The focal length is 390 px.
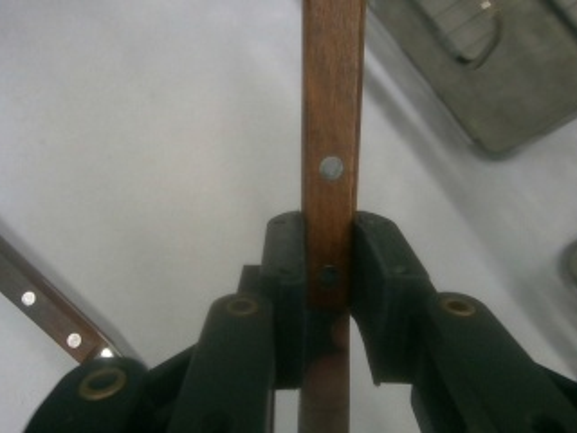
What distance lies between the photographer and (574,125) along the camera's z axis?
168 mm

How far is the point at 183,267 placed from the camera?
0.565ft

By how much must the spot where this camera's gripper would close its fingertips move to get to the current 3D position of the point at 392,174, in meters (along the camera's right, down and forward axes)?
(0.035, -0.025, 0.059)

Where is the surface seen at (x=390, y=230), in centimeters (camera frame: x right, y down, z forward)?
(2.2, 0.3, 8.4)

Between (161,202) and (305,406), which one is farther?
(161,202)

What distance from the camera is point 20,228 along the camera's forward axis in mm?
180

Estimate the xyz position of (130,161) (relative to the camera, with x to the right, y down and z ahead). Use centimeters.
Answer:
(-7.2, -2.5, 18.0)

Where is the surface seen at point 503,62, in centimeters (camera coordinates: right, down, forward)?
(6.8, -4.9, 12.2)

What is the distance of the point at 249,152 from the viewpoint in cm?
17.7

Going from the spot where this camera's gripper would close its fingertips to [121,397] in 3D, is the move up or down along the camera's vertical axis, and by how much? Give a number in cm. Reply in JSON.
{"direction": "down", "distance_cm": 1.8}

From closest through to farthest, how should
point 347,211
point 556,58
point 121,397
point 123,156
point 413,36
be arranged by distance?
point 121,397 → point 347,211 → point 556,58 → point 413,36 → point 123,156

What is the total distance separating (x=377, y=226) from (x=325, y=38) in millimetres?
41

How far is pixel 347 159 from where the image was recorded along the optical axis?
0.269 feet

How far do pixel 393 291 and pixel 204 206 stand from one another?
122 mm

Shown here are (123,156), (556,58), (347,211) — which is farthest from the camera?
(123,156)

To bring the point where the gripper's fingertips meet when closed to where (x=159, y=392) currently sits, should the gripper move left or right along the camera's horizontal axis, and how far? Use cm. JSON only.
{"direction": "left", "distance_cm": 3.0}

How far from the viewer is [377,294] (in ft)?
0.235

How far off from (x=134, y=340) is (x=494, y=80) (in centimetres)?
17.3

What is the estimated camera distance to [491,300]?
0.528 ft

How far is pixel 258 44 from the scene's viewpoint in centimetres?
18.4

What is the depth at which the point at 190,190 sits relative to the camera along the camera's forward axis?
0.177m

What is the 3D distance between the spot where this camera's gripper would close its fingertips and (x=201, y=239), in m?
0.078

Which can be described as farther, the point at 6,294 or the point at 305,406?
the point at 6,294

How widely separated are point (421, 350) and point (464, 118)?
0.127 meters

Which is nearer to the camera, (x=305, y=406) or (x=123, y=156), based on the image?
(x=305, y=406)
